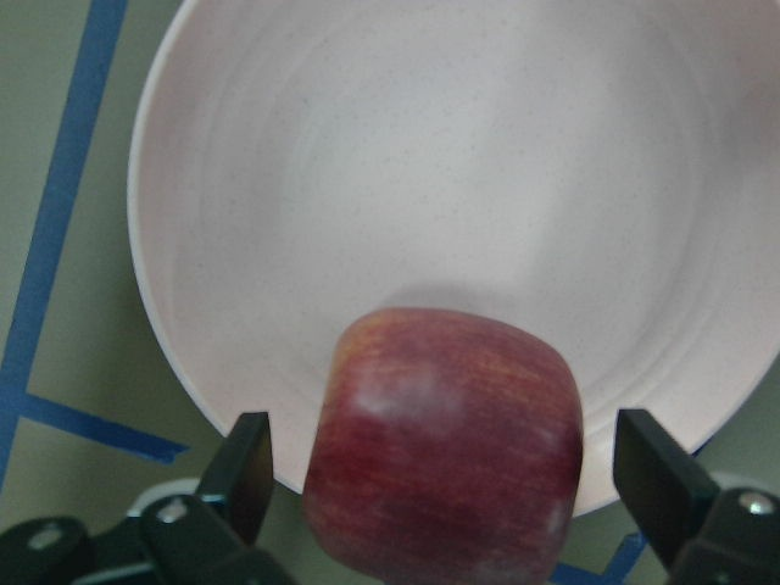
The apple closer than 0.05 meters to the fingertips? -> yep
